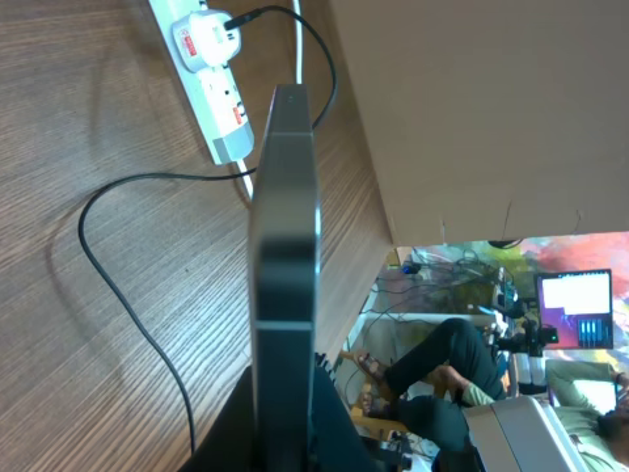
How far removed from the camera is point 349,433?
0.06 metres

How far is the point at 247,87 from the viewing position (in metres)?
0.53

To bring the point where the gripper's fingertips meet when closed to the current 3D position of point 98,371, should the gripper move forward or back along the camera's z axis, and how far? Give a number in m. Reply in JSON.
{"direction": "forward", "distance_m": 0.241}

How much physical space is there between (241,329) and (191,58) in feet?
0.97

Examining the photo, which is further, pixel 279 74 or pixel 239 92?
pixel 279 74

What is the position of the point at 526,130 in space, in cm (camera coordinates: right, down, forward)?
(34.6, -17.3, 71.8)

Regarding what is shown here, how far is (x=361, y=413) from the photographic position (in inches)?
84.21

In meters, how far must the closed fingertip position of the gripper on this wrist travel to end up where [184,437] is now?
0.38

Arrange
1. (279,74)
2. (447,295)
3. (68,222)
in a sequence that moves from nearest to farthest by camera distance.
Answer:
(68,222), (279,74), (447,295)

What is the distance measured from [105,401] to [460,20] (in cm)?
70.2

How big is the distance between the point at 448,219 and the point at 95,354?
0.71 meters

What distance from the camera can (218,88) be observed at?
0.44m

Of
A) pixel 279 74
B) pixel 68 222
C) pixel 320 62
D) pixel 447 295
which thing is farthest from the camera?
pixel 447 295

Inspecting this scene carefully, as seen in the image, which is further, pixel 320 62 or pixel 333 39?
pixel 333 39

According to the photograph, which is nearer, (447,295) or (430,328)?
(430,328)

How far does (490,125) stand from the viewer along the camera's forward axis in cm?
73.7

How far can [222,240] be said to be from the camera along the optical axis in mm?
473

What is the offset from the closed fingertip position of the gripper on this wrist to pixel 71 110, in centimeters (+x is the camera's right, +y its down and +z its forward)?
(-18.8, -13.5, 23.2)

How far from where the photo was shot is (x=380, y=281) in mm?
2839

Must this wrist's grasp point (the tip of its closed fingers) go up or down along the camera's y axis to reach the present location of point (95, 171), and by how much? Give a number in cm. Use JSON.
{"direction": "up", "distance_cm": 8.8}

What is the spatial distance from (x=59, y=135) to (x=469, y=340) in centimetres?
187.9

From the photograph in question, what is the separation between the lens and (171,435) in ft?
1.30

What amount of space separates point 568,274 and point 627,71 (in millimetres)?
1923

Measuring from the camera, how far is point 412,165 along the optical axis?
83.8 centimetres

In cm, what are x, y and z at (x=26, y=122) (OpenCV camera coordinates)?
(-21.2, -8.4, 29.7)

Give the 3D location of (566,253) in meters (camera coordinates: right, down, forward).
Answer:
(1.340, 0.095, 2.342)

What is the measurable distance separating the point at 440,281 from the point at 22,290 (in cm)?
263.1
